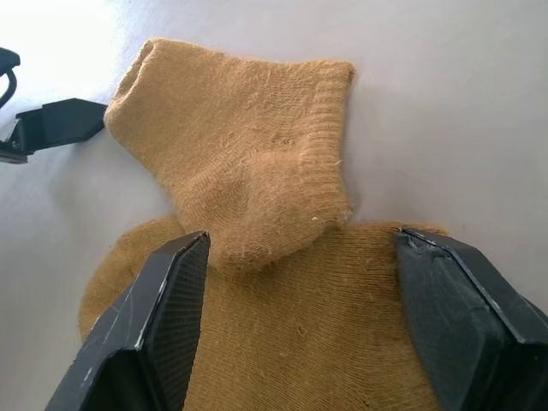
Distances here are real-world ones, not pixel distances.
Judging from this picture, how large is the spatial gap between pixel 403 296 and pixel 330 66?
0.287ft

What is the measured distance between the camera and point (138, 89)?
6.84 inches

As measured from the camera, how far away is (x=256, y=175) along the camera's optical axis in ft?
0.380

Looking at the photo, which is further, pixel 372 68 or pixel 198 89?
pixel 198 89

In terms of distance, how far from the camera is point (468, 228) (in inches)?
3.83

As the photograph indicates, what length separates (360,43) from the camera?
0.140 meters

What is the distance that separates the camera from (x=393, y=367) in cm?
8.7

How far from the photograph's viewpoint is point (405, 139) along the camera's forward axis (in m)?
0.115

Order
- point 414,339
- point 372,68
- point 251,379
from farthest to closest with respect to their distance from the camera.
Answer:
1. point 372,68
2. point 251,379
3. point 414,339

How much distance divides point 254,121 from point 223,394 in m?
0.099

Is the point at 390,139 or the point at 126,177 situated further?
the point at 126,177

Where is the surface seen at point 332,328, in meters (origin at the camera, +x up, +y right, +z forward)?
(-0.035, 0.018, 0.097)

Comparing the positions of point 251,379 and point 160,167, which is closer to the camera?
point 251,379

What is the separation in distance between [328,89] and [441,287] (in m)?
0.082

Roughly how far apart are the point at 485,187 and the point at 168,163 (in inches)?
5.01

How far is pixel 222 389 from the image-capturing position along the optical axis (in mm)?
107

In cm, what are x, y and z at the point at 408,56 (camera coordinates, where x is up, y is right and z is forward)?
(5.7, 5.3, 12.8)

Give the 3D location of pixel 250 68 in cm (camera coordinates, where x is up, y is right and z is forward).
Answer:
(6.1, -0.9, 15.0)

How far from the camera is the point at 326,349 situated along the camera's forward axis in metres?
0.096

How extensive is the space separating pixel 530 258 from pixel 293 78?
0.100 meters

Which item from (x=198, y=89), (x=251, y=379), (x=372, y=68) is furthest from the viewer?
(x=198, y=89)

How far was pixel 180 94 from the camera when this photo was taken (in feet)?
0.553

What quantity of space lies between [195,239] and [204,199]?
0.129ft
